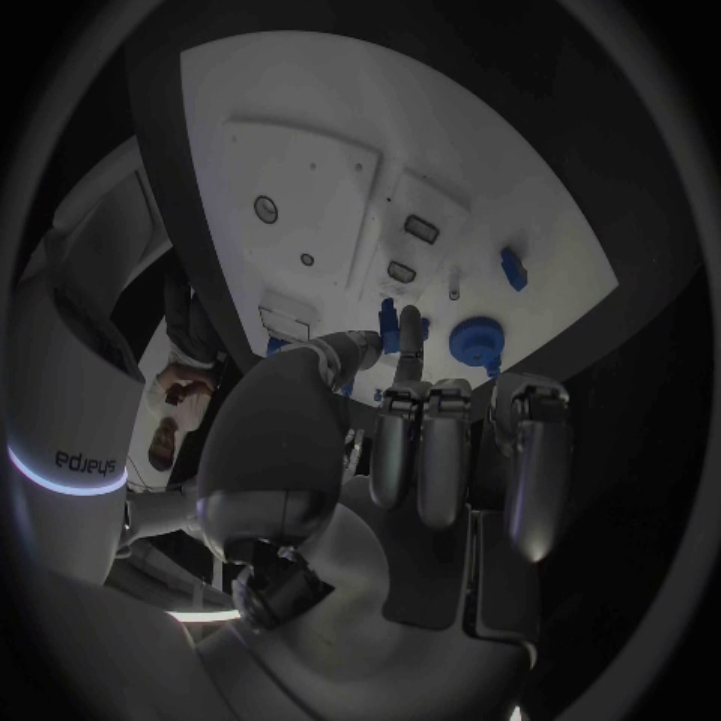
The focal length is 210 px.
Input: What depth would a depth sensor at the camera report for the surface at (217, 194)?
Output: ~13 centimeters
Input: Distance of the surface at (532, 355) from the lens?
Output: ~20 centimeters
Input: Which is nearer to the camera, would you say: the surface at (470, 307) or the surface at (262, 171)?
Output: the surface at (262, 171)
